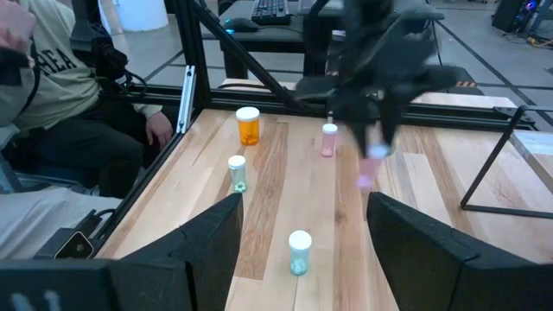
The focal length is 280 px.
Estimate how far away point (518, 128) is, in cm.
59.8
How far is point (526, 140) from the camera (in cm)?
33.3
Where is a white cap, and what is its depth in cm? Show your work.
Location: (248, 112)
Edges: (236, 114), (258, 114)
Size in the image = 258 - 236 = 22 px
Physical size ≈ 4.4 cm
Distance from the camera = focal length · physical size / size in the image = 280 · 4.4 / 22 = 56.0 cm
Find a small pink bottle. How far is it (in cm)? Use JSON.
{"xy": [329, 128], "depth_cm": 51.3}
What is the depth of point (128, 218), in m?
0.425
